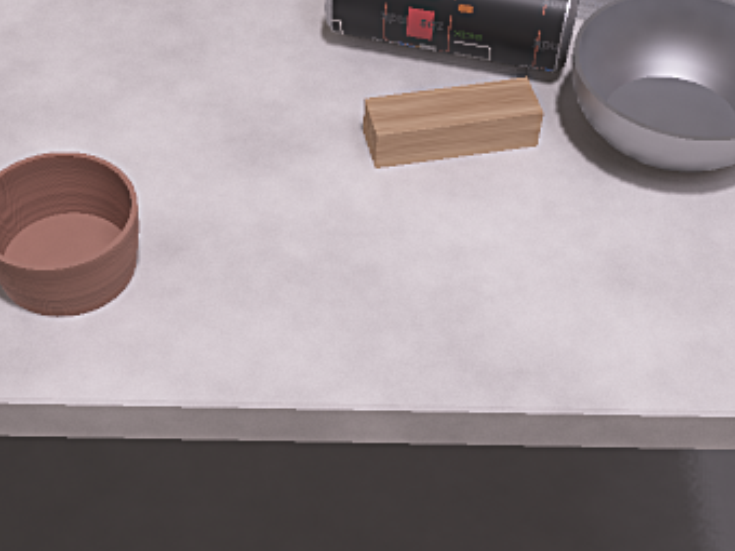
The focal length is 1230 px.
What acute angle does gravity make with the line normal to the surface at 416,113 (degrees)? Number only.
0
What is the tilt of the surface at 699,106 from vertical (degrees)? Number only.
90
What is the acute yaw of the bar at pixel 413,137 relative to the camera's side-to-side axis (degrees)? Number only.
13
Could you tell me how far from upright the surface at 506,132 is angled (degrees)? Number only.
0
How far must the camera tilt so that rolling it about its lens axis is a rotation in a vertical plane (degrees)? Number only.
49
